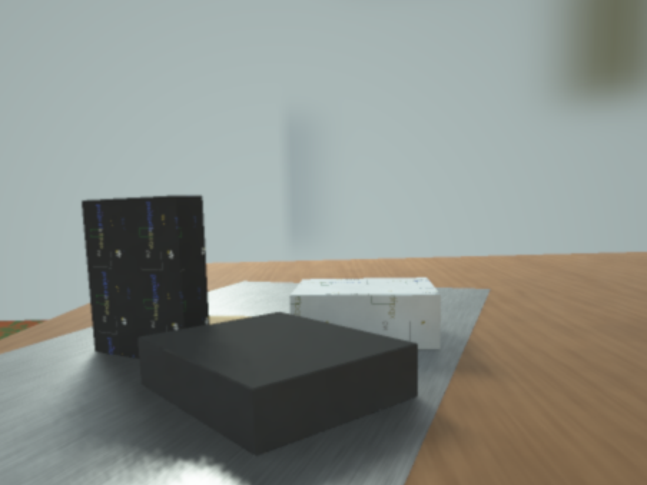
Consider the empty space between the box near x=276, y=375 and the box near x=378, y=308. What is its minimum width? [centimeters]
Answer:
Approximately 1.1 cm
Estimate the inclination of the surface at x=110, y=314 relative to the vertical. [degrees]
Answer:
Approximately 0 degrees
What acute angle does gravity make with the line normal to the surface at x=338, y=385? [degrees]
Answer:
Approximately 90 degrees
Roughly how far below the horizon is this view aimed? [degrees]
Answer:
Approximately 4 degrees
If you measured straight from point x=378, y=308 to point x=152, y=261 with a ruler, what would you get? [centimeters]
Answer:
Approximately 17.2 cm
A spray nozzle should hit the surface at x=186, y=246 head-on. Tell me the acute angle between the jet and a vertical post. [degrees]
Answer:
Approximately 90 degrees
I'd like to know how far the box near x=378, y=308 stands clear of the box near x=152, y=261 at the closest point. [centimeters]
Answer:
Approximately 6.3 cm
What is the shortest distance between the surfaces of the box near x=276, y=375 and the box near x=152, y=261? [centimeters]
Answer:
Approximately 1.5 cm
